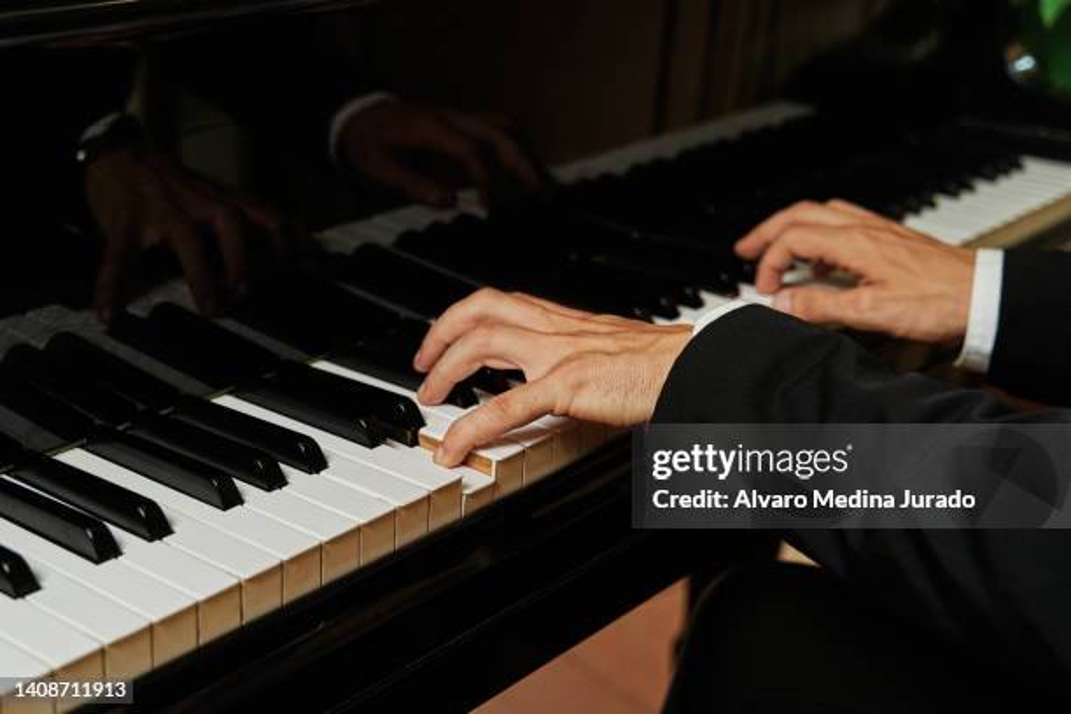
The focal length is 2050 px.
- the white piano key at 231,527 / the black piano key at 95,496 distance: 6.7 centimeters
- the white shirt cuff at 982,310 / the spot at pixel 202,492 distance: 54.3 centimeters
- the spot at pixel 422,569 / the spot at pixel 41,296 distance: 23.9 centimeters
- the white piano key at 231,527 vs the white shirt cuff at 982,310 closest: the white piano key
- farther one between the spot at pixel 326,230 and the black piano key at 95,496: the spot at pixel 326,230
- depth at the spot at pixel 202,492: 96.8 centimeters
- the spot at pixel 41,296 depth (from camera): 103.1 centimeters
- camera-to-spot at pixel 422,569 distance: 99.4 centimeters
